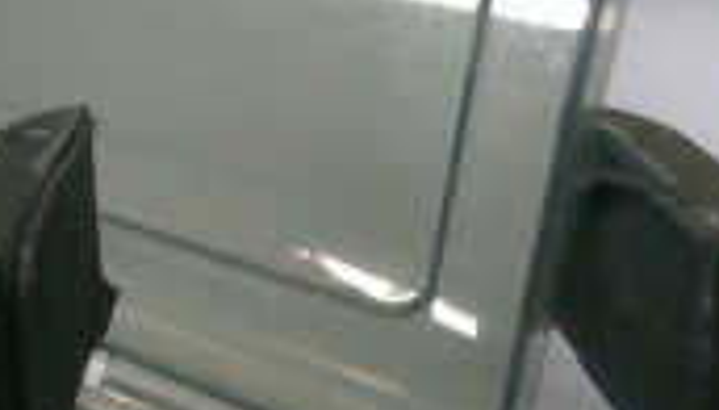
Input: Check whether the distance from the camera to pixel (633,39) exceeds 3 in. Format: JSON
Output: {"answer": true}
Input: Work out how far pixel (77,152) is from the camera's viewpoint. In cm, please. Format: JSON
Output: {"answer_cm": 9.6}
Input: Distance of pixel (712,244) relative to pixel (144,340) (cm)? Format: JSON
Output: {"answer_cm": 10.4}
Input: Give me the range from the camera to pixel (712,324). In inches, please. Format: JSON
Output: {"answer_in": 3.2}
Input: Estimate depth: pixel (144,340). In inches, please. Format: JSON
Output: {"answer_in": 6.2}
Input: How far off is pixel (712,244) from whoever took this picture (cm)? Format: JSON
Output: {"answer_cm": 8.0}
